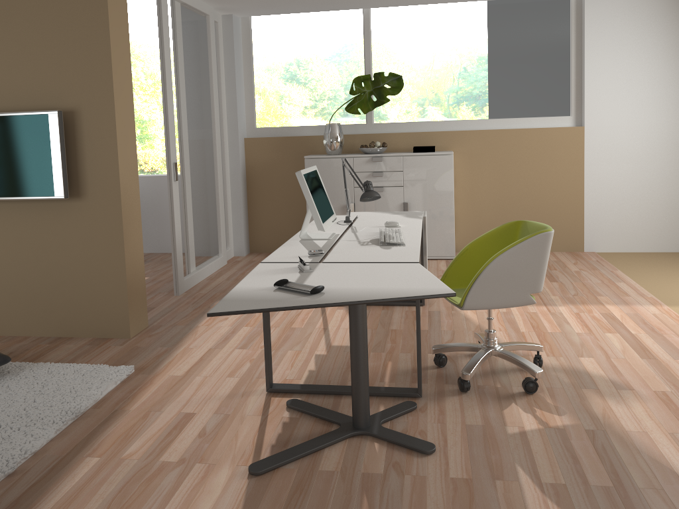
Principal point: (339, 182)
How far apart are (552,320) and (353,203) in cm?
251

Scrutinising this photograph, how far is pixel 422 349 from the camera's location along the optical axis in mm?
3556

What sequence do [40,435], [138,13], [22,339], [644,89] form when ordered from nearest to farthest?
[40,435] → [22,339] → [644,89] → [138,13]

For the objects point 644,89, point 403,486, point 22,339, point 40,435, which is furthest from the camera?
point 644,89

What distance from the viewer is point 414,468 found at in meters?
2.31

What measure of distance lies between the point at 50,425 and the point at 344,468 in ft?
4.64

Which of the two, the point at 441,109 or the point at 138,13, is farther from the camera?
the point at 138,13

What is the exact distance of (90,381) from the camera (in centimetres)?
318

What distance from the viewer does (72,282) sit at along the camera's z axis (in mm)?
3959

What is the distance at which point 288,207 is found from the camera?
6.52 meters

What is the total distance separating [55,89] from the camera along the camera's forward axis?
385 centimetres

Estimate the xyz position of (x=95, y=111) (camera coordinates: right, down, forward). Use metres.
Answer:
(-1.59, -0.46, 3.82)

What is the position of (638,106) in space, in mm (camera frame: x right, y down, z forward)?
(3004, -765, 5869)

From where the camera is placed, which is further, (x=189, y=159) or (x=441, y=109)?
(x=441, y=109)

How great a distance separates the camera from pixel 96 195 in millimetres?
3872

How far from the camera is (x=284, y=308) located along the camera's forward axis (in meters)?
2.19

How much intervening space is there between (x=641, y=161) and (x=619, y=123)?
44cm

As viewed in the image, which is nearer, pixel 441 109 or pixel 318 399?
pixel 318 399

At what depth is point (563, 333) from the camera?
3754mm

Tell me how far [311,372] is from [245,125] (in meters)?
3.81

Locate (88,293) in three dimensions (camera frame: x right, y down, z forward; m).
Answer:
(-1.70, 0.75, 3.95)

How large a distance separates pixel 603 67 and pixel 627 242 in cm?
181

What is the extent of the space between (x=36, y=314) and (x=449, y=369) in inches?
111
